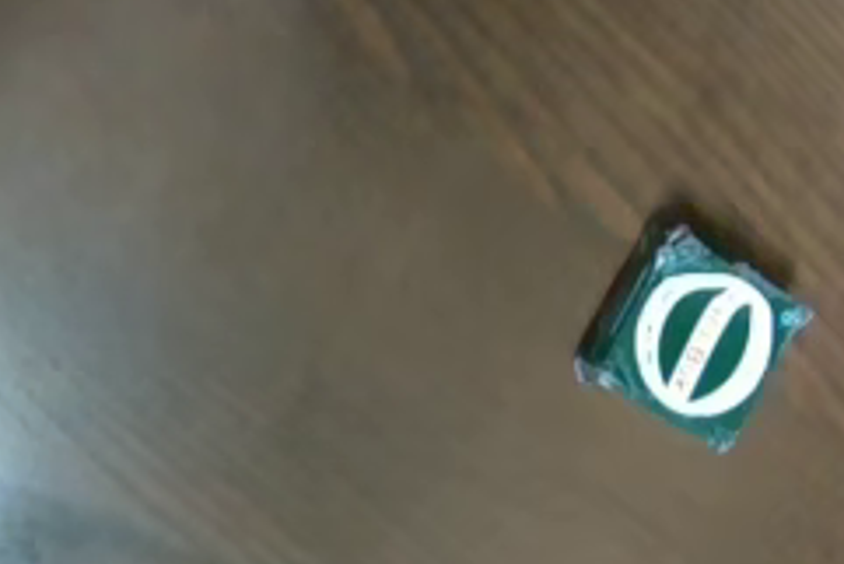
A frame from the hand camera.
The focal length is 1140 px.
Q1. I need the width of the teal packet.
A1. Something like 6.6 cm.

